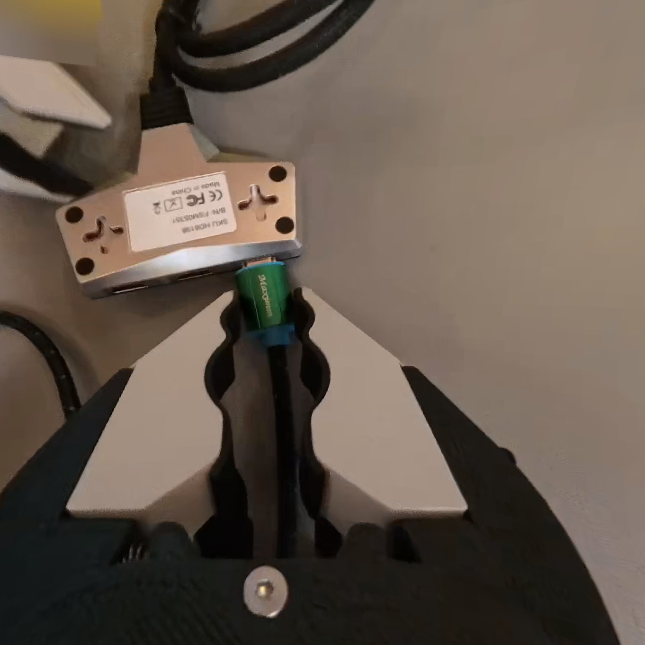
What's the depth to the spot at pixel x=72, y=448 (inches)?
around 2.7 inches

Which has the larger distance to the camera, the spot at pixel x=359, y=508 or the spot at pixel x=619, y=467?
the spot at pixel x=619, y=467

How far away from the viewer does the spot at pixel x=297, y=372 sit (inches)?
around 5.9 inches

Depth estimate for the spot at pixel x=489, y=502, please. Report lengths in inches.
around 2.7 inches

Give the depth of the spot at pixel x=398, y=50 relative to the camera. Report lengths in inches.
around 7.1 inches

